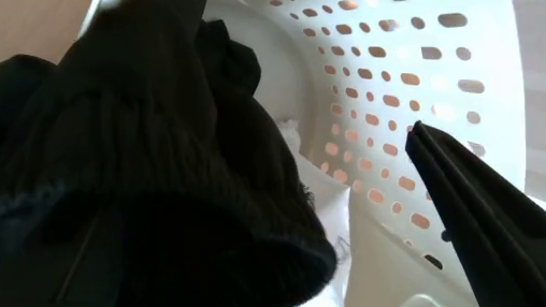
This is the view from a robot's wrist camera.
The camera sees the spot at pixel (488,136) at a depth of 36.8 centimetres.
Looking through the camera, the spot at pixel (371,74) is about 46.1 centimetres away.
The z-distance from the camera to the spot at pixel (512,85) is 33.0 centimetres.
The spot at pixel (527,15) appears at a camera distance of 44.9 centimetres.
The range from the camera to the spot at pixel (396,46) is 41.3 centimetres.
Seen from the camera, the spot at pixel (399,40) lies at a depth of 40.2 centimetres.
